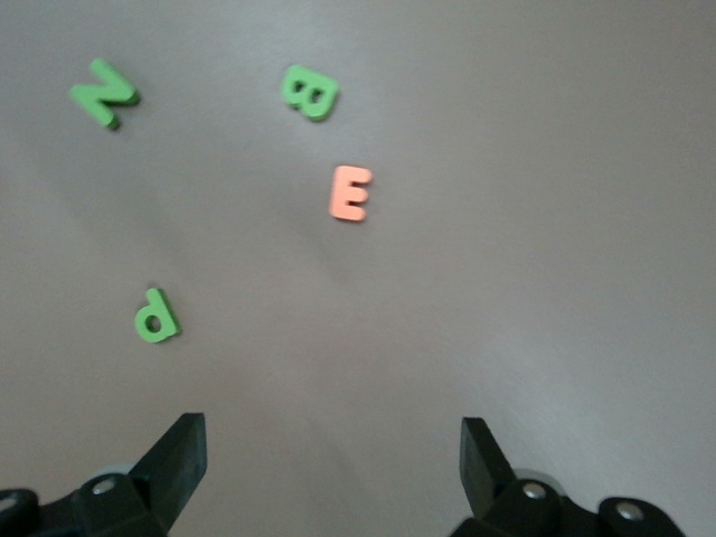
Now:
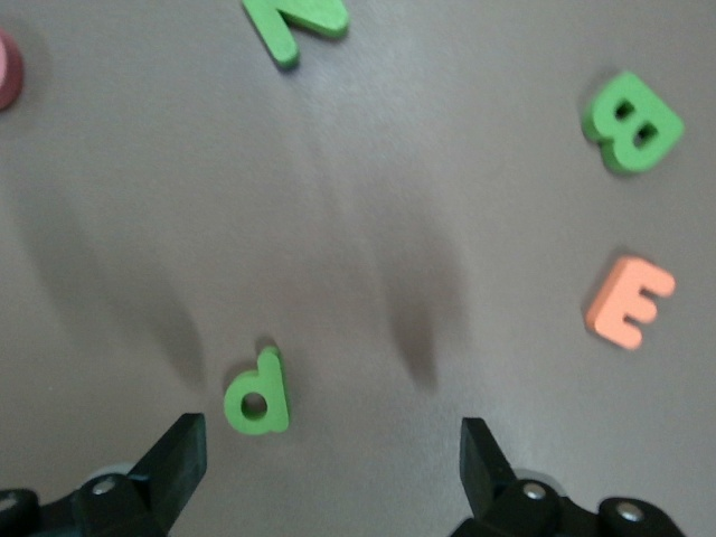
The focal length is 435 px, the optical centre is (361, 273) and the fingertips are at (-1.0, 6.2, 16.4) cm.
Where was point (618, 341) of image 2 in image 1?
[350, 218]
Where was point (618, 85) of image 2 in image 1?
[291, 74]
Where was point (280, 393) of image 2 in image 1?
[164, 310]
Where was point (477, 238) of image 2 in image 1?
[249, 186]
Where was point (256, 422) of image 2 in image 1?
[157, 333]
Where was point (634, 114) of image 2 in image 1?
[306, 86]
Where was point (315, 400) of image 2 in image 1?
[191, 312]
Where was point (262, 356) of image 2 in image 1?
[149, 293]
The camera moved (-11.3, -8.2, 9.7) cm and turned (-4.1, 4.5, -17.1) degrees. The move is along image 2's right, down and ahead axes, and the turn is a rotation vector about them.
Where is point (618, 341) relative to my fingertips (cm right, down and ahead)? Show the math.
Match in image 1: (350, 218)
Lens distortion: small
With the camera's turn undone = (350, 218) rotated by (4.1, -4.5, 17.1) degrees = (337, 180)
Shift in x = 337 - 618 = -281 px
Pixels from centre = 337 - 361 = -24 px
Depth = (focal length * move right - pixels from centre * move ahead) / shift = (435 * (-11.3) - (-24) * 9.7) / (-281) = (-4915.5 - (-232.8)) / (-281) = -4682.7 / (-281) = 16.7 cm
Right of the camera ~ 10.0 cm
Down from the camera ~ 2.7 cm
Offset = (right, down, depth) - fingertips = (10.0, 2.7, 16.7) - (-1.0, 6.2, 16.4) = (11.0, -3.5, 0.3) cm
If I closed now, would that point be between the fingertips? no
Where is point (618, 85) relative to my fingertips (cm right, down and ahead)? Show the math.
Match in image 1: (291, 74)
Lens distortion: small
With the camera's turn undone = (291, 74) rotated by (4.1, -4.5, 17.1) degrees = (322, 15)
Shift in x = 322 - 618 = -296 px
Pixels from centre = 322 - 361 = -39 px
Depth = (focal length * move right - pixels from centre * move ahead) / shift = (435 * (-11.3) - (-39) * 9.7) / (-296) = (-4915.5 - (-378.3)) / (-296) = -4537.2 / (-296) = 15.3 cm
Right of the camera = (x - centre x) * depth / focal length = (618 - 361) * 15.3 / 435 = 9.0 cm
Down from the camera = (y - centre y) * depth / focal length = (85 - 273) * 15.3 / 435 = -6.6 cm
Offset = (right, down, depth) - fingertips = (9.0, -6.6, 15.3) - (-1.0, 6.2, 16.4) = (10.0, -12.8, -1.1) cm
If I closed now, would that point be between the fingertips? no
